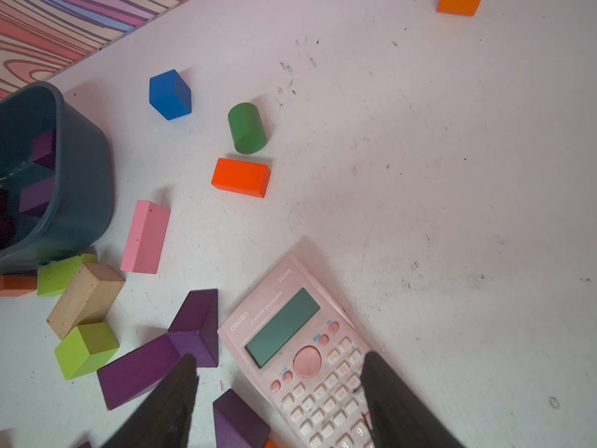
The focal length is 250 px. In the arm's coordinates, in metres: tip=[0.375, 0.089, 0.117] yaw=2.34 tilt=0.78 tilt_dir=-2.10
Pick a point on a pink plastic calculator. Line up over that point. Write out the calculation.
Pink plastic calculator: pixel (281, 326)
Going straight down, the gripper lands at: (313, 337)
Error right in the image ≈ -0.024 m
Error up in the image ≈ 0.007 m
Image right, in the arm's axes = (cos(yaw), sin(yaw)) = (cos(2.34), sin(2.34)) = (-0.696, 0.718)
Image up, in the arm's axes = (-sin(yaw), cos(yaw)) = (-0.718, -0.696)
Move = error right * image right + error up * image up = -0.024 * (-0.696, 0.718) + 0.007 * (-0.718, -0.696) = (0.012, -0.022) m
Target = tip + move = (0.375, 0.089) + (0.012, -0.022) = (0.387, 0.067) m
Length of the move = sqrt(0.012^2 + (-0.022)^2) = 0.025 m
Lined up to begin with (within 0.02 m)? 0.025 >= 0.02, so no
